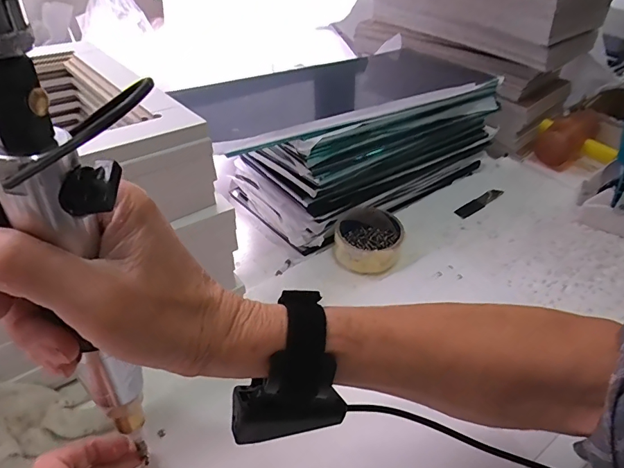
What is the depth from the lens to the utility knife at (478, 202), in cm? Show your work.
Opposite edges: (457, 215), (501, 190)
Physical size across the view ≈ 7.6 cm
Apparent size = sqrt((501 - 457)^2 + (215 - 190)^2) = 51 px
Focal length ≈ 420 px
Depth = focal length * physical size / apparent size = 420 * 7.6 / 51 = 62.6 cm
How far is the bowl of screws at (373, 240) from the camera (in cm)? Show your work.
Opposite edges: (334, 239), (404, 239)
Physical size across the view ≈ 8.7 cm
Apparent size = 404 - 334 = 70 px
Depth = focal length * physical size / apparent size = 420 * 8.7 / 70 = 52.2 cm
